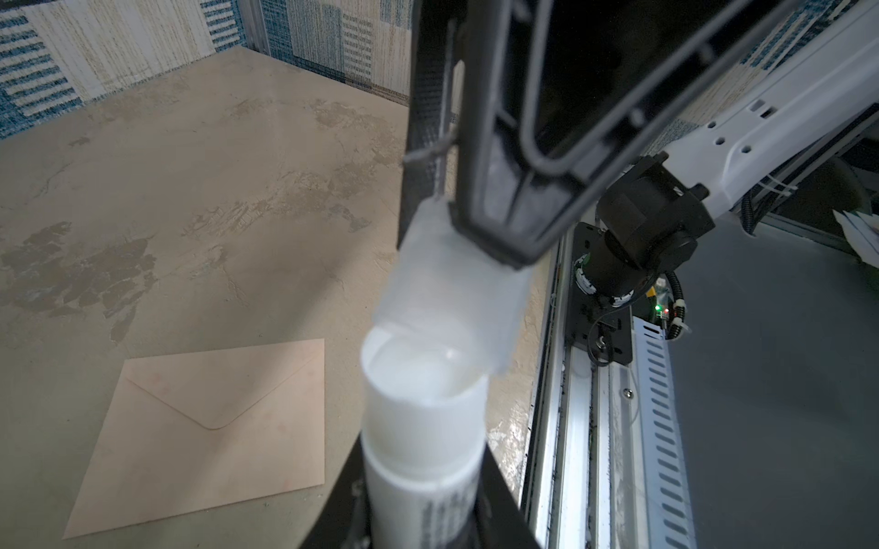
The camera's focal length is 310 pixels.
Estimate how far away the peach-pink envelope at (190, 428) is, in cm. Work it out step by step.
Physical size ≈ 12.0 cm
Edges: (176, 354), (207, 508)
Size in pixels = sqrt((207 - 176)^2 + (508 - 354)^2) = 157 px
Distance = focal length * physical size / size in pixels = 310 * 12.0 / 157 = 23.7 cm
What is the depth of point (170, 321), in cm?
28.9
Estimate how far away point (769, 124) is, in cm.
23.5
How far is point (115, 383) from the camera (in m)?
0.253
